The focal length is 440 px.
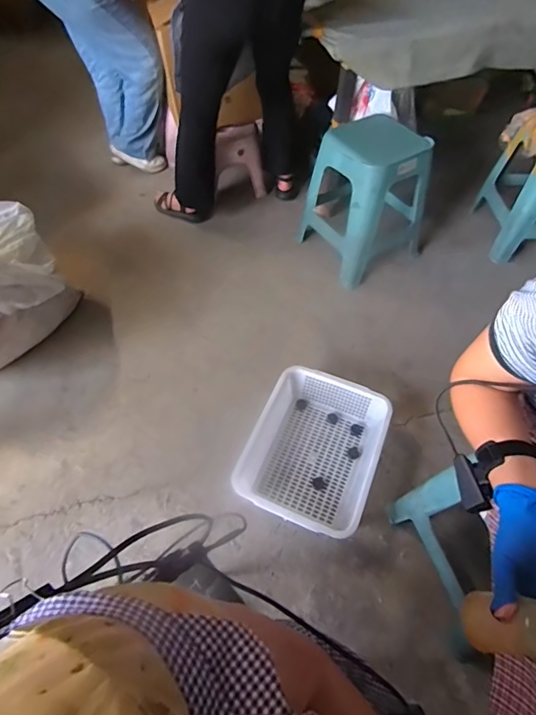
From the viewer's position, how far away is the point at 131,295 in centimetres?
162.4

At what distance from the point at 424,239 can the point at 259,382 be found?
1086 mm

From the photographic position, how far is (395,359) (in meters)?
1.48

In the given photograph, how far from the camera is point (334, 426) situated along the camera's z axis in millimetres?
1339

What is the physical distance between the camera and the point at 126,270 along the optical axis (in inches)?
66.93

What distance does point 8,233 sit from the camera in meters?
1.37

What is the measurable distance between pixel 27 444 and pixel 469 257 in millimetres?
1680

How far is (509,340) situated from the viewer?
0.51 m

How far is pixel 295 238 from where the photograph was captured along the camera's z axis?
1750 mm

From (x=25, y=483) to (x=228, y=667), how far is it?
1.21 meters

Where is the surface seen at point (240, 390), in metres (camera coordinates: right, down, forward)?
(-0.086, 0.102, 1.380)

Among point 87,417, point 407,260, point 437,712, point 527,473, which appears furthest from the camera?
point 407,260

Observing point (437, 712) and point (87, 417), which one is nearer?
point (437, 712)

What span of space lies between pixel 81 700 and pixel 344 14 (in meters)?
1.90

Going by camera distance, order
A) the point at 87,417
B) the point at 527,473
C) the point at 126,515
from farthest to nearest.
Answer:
the point at 87,417
the point at 126,515
the point at 527,473

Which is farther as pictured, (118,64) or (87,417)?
(118,64)

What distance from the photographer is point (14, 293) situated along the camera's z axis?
1.28 meters

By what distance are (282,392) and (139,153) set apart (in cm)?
144.9

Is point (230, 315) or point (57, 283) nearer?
point (57, 283)

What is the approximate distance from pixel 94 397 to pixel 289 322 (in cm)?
69.0

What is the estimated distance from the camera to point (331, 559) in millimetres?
1143

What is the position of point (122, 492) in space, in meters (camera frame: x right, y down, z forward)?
(-0.407, 0.377, 1.229)

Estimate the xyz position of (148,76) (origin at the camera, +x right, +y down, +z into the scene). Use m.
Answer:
(-0.491, -1.154, 1.804)
